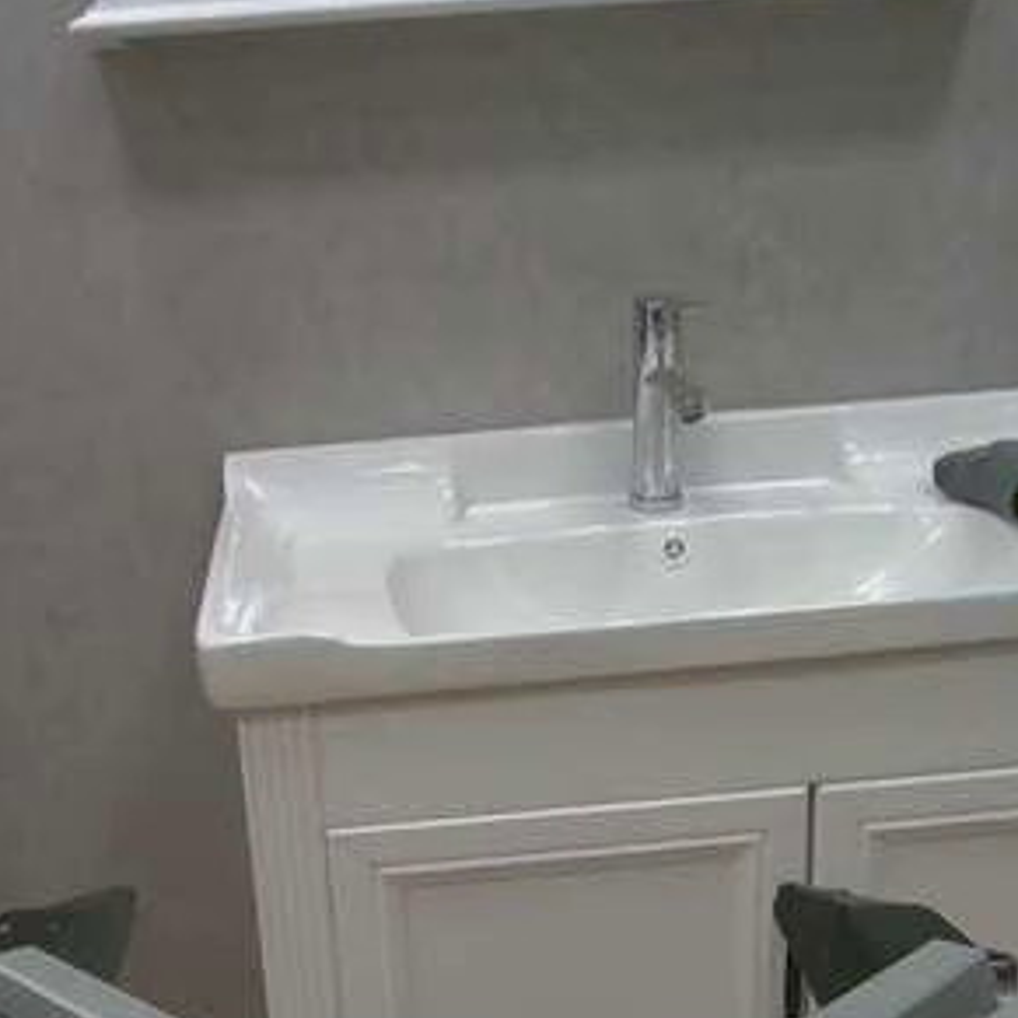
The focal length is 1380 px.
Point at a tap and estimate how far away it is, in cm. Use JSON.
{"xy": [666, 400], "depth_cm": 122.4}
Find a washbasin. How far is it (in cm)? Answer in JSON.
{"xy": [477, 557], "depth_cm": 121.9}
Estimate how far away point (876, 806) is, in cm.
94.2
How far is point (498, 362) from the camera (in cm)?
129.4
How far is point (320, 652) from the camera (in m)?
0.871
